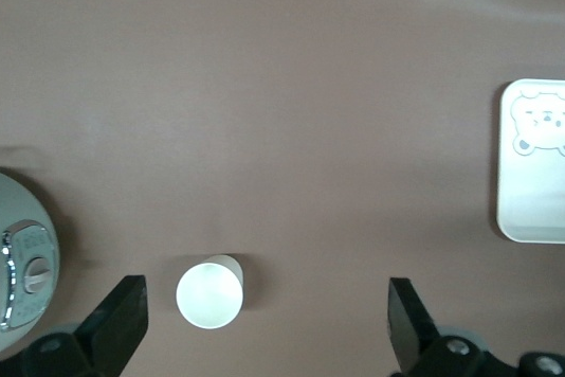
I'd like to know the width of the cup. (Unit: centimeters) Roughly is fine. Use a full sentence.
The true width of the cup is 8 centimetres.
